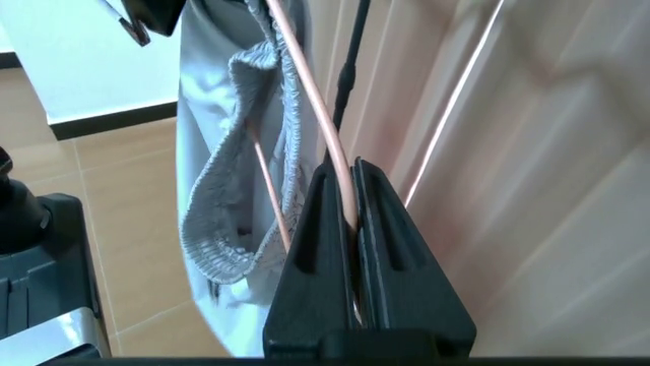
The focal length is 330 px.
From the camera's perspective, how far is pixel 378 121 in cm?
84.5

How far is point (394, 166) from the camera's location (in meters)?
0.861

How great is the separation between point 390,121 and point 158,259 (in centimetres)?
112.7

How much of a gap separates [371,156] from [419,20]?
1.276ft

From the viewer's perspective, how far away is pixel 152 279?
51.77 inches

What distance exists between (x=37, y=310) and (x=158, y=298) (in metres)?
0.932

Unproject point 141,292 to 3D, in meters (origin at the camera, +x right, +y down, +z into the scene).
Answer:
(-0.703, 0.421, 1.270)

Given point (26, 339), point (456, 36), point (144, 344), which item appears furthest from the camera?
point (144, 344)

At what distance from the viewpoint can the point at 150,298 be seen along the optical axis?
1257mm

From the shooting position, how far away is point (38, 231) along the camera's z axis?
0.463m

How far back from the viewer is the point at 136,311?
3.992 ft

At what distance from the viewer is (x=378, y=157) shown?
905 mm

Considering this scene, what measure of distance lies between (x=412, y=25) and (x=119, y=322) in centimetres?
133.5

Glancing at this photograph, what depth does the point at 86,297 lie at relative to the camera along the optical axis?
1.434ft

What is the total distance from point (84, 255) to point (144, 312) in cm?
88.7

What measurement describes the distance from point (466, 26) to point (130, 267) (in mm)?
1431

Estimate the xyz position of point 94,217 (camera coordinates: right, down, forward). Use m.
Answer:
(-1.044, 0.153, 1.496)

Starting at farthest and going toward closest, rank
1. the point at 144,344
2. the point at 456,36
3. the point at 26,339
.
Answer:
the point at 144,344
the point at 456,36
the point at 26,339

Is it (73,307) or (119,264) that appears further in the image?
(119,264)

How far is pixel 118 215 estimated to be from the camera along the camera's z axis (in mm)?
1517

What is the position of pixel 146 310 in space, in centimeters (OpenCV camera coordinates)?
(-65.9, 47.5, 122.4)

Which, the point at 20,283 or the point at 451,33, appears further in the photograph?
the point at 451,33

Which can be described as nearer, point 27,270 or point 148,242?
point 27,270
